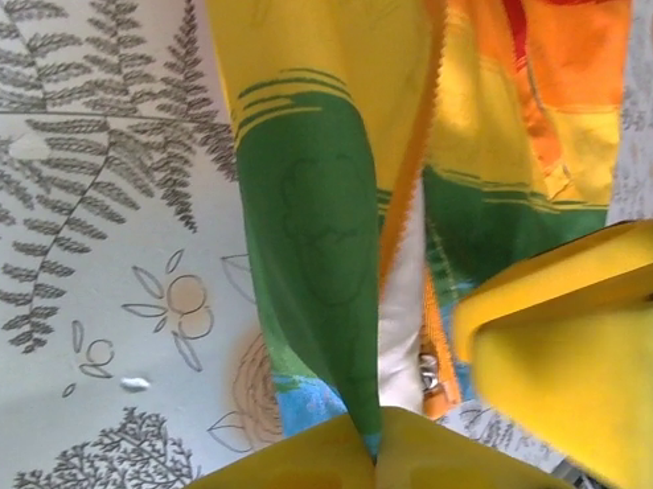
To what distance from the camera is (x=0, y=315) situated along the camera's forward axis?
0.109 metres

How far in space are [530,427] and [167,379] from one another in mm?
87

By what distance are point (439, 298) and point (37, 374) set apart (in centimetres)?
11.4

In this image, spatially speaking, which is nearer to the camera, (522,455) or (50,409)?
(50,409)

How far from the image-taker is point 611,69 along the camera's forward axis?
0.917ft

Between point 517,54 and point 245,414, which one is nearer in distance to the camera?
point 245,414

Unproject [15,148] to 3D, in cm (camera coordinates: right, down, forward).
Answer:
(-6.4, -2.0, 11.0)

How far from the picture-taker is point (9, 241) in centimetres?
11.0

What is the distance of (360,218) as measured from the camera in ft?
0.319

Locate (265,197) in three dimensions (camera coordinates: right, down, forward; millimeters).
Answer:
(-12, -9, 100)

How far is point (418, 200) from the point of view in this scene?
0.531 feet

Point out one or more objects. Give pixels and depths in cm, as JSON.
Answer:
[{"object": "orange zipper", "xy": [406, 206], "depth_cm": 15.5}, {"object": "slider", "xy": [434, 378], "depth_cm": 16.6}]

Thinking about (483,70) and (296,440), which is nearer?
(296,440)

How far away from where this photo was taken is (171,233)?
134 mm

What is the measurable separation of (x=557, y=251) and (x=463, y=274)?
0.048 metres

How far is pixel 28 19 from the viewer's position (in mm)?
112

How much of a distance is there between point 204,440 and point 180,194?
0.214 feet

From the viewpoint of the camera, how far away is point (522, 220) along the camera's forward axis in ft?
0.786
